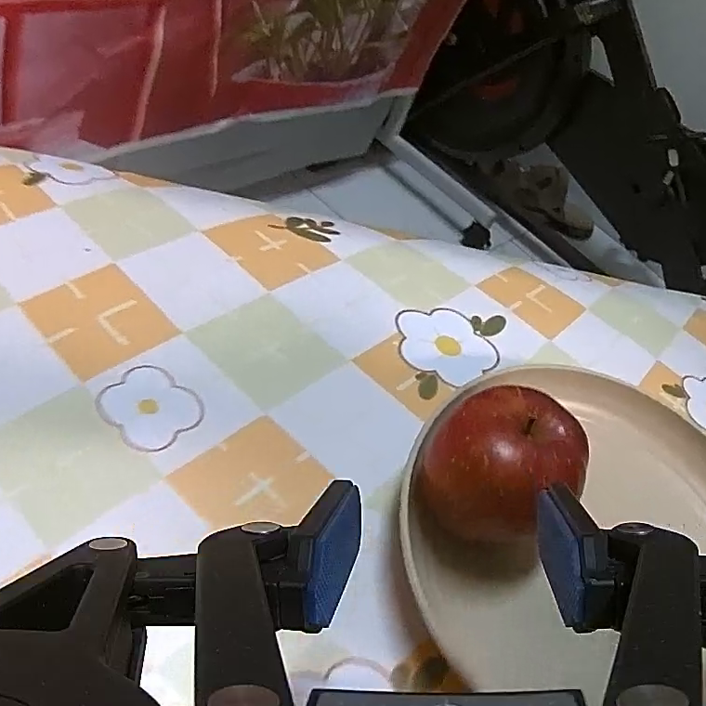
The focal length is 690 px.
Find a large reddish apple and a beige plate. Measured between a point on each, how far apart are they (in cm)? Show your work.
Large reddish apple: pixel (505, 442), depth ≈ 23.9 cm
Beige plate: pixel (490, 609), depth ≈ 25.0 cm
Difference across the image ≈ 6.8 cm
Depth difference = 25.0 - 23.9 = 1.1 cm
Distance = √(difference across the image² + depth difference²) = √(6.8² + 1.1²) = 6.9 cm
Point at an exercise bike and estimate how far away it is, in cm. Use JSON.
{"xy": [510, 85], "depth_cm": 126.4}
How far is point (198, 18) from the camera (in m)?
0.77
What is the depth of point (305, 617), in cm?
10.0
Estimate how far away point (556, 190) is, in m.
1.43
